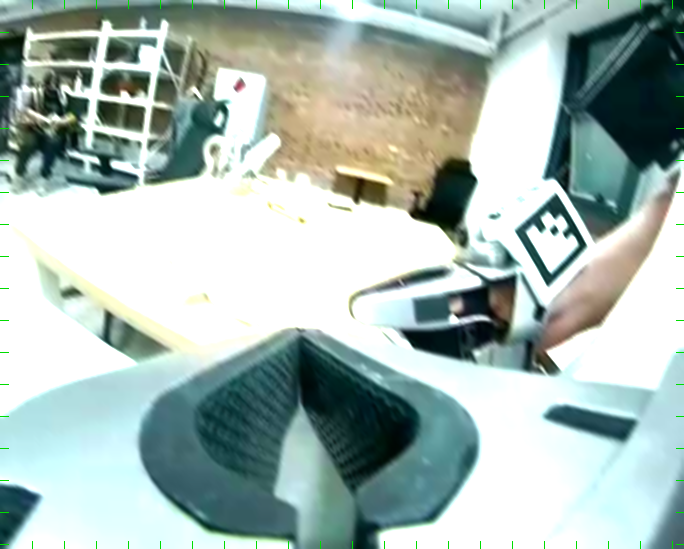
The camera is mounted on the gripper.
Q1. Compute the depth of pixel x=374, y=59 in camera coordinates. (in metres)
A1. 2.74

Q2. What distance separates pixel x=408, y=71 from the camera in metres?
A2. 2.81

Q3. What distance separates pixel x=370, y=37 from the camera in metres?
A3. 2.60

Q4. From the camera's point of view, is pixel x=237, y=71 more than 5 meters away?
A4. no

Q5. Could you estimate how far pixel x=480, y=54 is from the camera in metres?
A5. 2.53

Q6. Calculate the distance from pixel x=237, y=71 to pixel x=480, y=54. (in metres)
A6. 3.09

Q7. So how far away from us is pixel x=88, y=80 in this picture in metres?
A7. 2.12

